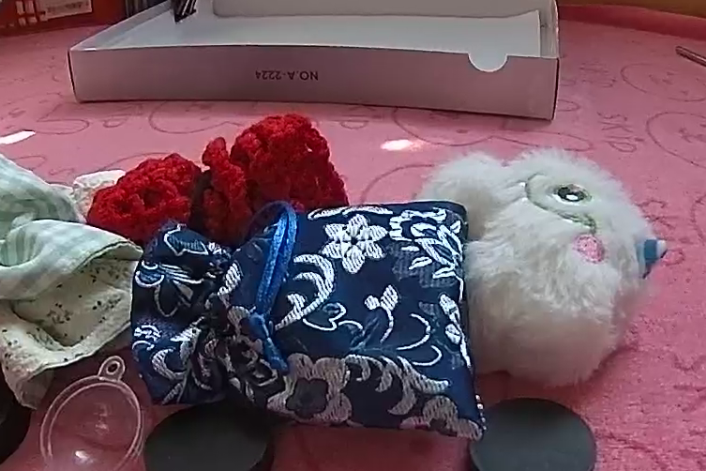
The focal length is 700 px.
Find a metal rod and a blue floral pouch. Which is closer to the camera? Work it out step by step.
Metal rod: at (684, 51), depth ≈ 49.3 cm
Blue floral pouch: at (331, 317), depth ≈ 17.0 cm
Compare the depths: 17.0 < 49.3
Closer: blue floral pouch
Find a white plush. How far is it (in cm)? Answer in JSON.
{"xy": [560, 254], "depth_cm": 18.5}
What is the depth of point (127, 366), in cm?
18.4
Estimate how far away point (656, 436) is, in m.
0.183
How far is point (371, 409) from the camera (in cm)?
16.3
